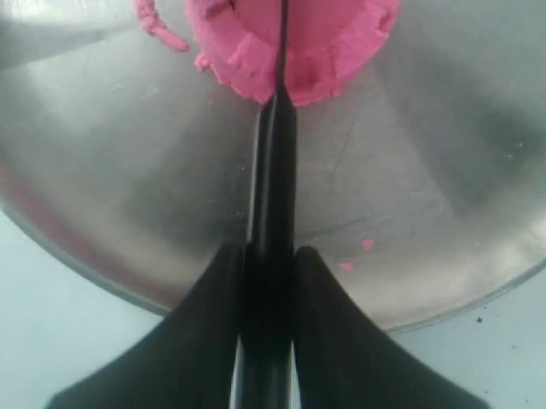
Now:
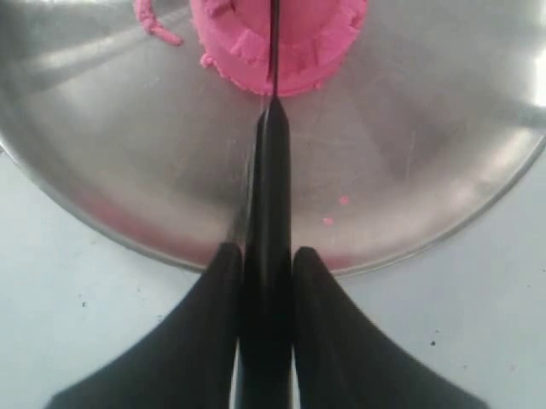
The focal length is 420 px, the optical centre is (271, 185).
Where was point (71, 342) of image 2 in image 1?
[70, 307]
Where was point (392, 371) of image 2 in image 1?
on the gripper
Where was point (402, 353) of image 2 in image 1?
on the gripper
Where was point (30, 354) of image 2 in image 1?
[25, 320]
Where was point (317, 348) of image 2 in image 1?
on the gripper
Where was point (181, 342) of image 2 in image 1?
on the gripper
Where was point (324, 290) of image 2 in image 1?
on the gripper
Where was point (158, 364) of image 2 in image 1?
on the gripper
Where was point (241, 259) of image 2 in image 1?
on the gripper
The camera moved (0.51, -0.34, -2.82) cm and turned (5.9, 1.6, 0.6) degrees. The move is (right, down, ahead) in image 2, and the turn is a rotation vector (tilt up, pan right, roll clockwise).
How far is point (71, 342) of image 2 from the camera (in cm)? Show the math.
Same point in image 1: (70, 307)
Lens distortion: small
Corrected for the turn = (70, 307) rotated by (-5.9, -1.6, -0.6) degrees = (49, 360)
Shift in x = 49 - 71 = -22 px
Pixels from centre = 49 - 271 = -222 px
Depth = (focal length × move right - pixels from centre × move ahead) / shift = (420 × 0.51 - (-222) × (-2.82)) / (-22) = (214.2 - 626.04) / (-22) = -411.84 / (-22) = 18.7 cm
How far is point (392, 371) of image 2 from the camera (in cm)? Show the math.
Same point in image 1: it moves with the camera, so can't triangulate
Estimated depth ≈ 6.7 cm
